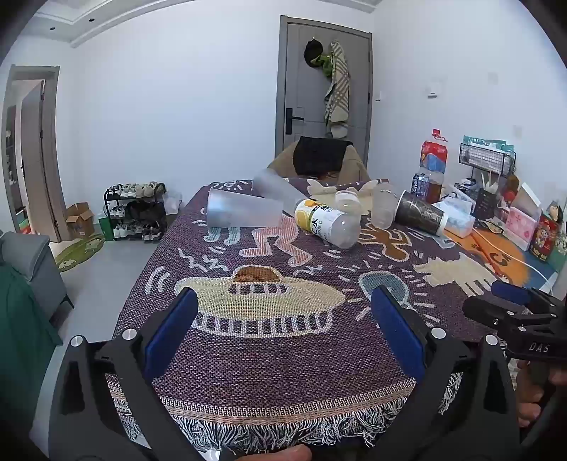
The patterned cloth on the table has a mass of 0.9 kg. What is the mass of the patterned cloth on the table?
The patterned cloth has a mass of 0.9 kg.
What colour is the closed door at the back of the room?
Grey
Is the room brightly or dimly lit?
The room is brightly lit.
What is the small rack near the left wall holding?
The small rack is holding several pairs of shoes.
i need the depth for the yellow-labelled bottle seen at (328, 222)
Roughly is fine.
38 cm
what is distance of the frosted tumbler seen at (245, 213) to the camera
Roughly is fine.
44 cm
